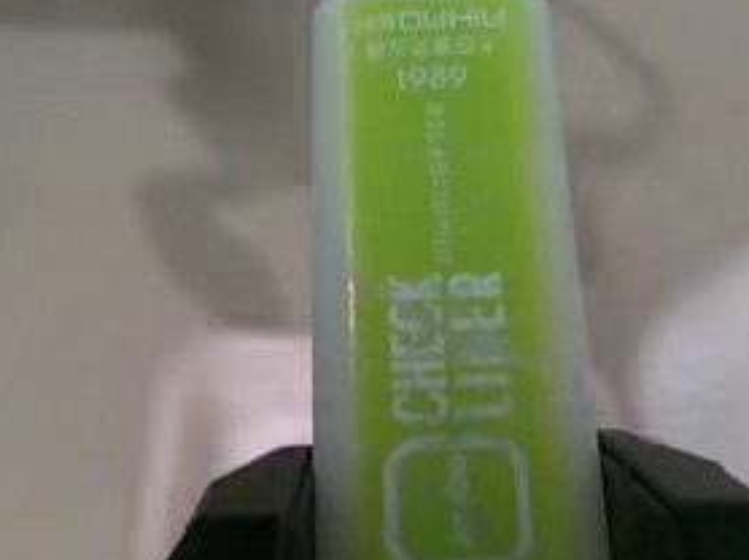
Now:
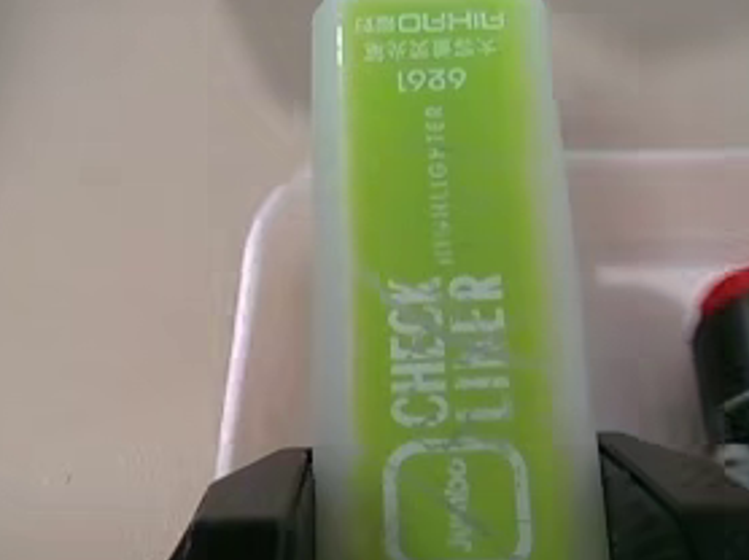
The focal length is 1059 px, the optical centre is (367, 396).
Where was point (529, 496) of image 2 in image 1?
moved
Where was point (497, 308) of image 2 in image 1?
moved
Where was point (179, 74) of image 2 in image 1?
[101, 266]
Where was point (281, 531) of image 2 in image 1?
on the gripper
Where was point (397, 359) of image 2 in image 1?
moved
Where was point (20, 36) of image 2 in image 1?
out of view
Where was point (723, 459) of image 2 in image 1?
hidden
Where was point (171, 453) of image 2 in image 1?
[104, 545]
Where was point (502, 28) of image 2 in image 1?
moved
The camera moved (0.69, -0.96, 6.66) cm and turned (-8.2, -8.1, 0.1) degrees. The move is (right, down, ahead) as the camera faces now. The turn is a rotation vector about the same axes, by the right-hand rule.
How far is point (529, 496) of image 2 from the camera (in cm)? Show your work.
Same point in image 1: it moved, so can't triangulate
Depth by eye ≈ 8.7 cm
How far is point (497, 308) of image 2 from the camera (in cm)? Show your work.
Same point in image 1: it moved, so can't triangulate
Depth by eye ≈ 9.6 cm
